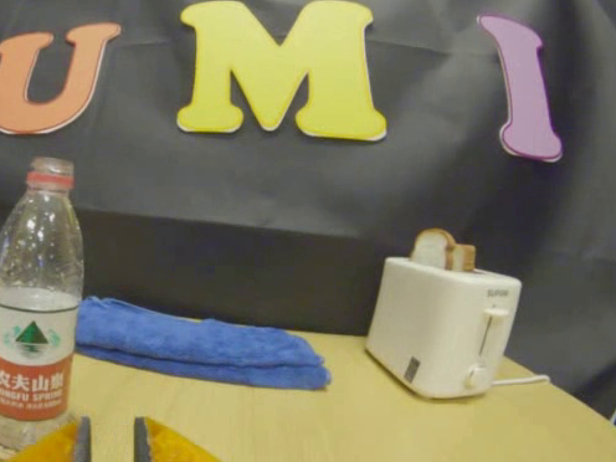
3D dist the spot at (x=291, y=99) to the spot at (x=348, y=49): 16 cm
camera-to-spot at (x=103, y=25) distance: 67 cm
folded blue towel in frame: Yes
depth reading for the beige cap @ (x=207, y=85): Can't see any beige cap
